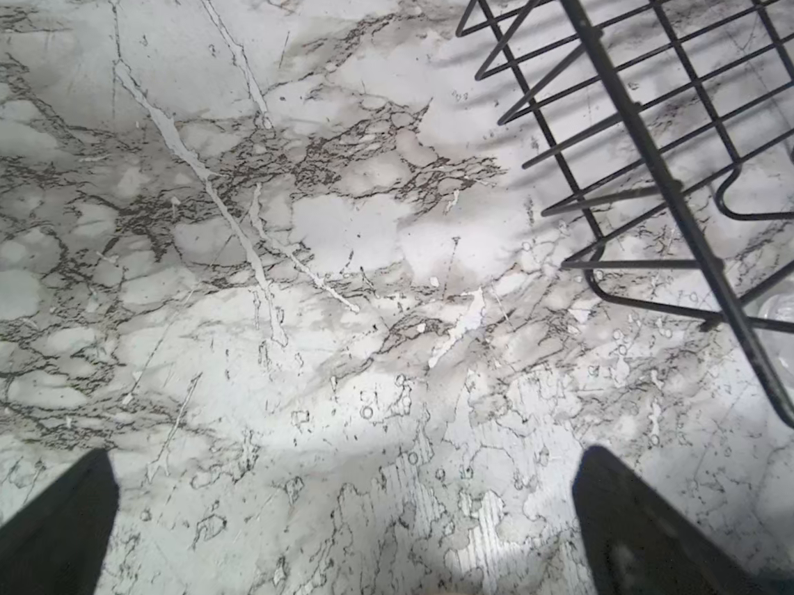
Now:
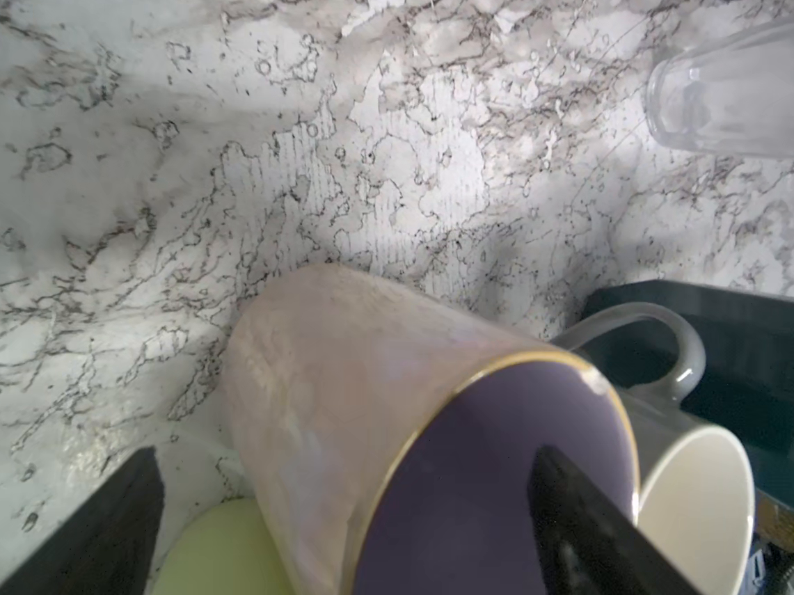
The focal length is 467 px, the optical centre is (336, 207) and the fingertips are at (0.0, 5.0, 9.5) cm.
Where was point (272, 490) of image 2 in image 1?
out of view
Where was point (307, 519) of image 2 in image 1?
out of view
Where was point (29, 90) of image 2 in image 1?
[198, 475]
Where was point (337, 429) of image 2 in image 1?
out of view
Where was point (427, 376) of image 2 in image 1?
out of view
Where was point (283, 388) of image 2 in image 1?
out of view
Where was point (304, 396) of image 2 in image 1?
out of view
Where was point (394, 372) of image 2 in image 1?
out of view
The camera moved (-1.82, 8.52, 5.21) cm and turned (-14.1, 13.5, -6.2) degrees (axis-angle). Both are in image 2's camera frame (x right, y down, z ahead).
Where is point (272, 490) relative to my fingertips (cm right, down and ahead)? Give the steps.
In image 1: out of view, so can't triangulate
Depth by eye ≈ 11.7 cm
Right of the camera ≈ -1.6 cm
Down from the camera ≈ 6.6 cm
Offset = (right, down, depth) − fingertips = (-1.6, 6.6, 11.7) − (0.0, 5.0, 9.5) = (-1.6, 1.6, 2.2) cm
Would closing now pinch that exact spot? no
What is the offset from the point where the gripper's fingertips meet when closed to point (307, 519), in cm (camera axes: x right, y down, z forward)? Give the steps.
In image 1: out of view, so can't triangulate
Depth by eye ≈ 9.8 cm
Right of the camera ≈ -0.6 cm
Down from the camera ≈ 6.1 cm
Offset = (right, down, depth) − fingertips = (-0.6, 6.1, 9.8) − (0.0, 5.0, 9.5) = (-0.6, 1.1, 0.3) cm
Would closing now pinch that exact spot? maybe
